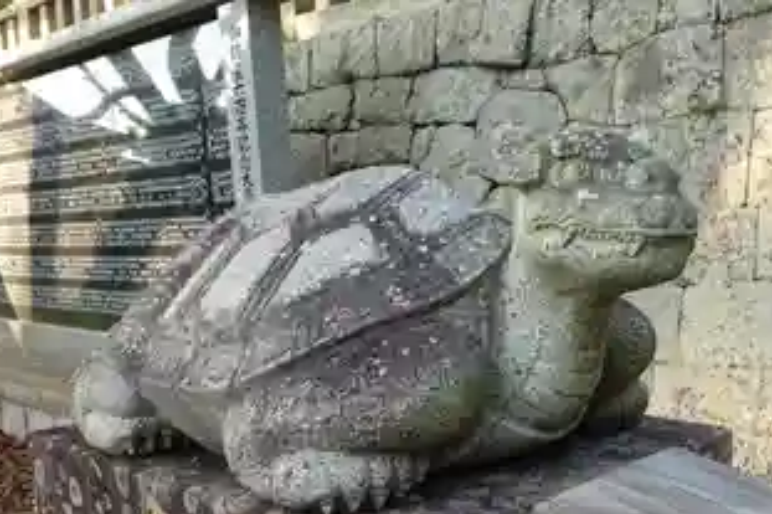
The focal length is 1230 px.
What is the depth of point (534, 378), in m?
1.858
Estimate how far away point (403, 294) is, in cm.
180.5
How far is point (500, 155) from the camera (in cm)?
173.7
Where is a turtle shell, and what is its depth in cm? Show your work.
Position in the image: (326, 274)
Opposite edges: (152, 351), (497, 214)
Apparent span = sqrt((497 - 152)^2 + (351 - 214)^2) = 371 px
Real span ≈ 56.7 cm
Distance from the camera = focal length * real span / apparent span = 1230 * 56.7 / 371 = 188.0 cm
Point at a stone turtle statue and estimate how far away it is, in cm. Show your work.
Position in the image: (400, 324)
Opposite edges: (73, 413), (693, 239)
Apparent span = sqrt((693 - 73)^2 + (413 - 239)^2) = 644 px
Real span ≈ 96.1 cm
Distance from the camera = focal length * real span / apparent span = 1230 * 96.1 / 644 = 183.5 cm
